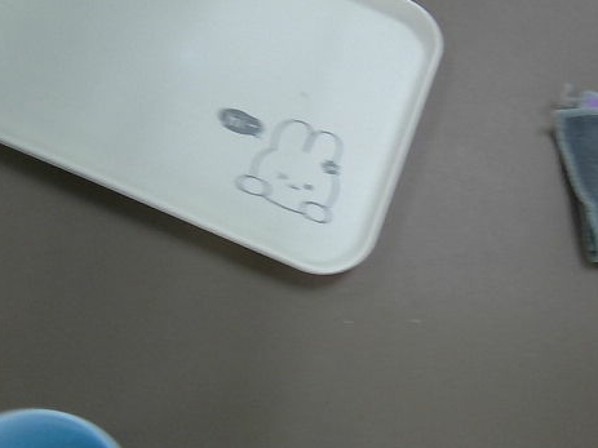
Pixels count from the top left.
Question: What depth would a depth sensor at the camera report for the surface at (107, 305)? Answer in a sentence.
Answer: It's about 33.2 cm away.

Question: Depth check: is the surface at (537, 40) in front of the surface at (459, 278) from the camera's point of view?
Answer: Nope

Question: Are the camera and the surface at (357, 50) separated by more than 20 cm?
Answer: Yep

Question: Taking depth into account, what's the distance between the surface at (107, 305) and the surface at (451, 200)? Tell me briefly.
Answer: Straight line: 22.0 cm.

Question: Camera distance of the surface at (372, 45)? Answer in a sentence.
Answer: The surface at (372, 45) sits about 42.5 cm away.

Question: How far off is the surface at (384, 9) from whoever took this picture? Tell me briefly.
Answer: Close to 43.7 cm.

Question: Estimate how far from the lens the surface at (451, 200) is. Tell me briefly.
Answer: 38.8 cm from the camera.

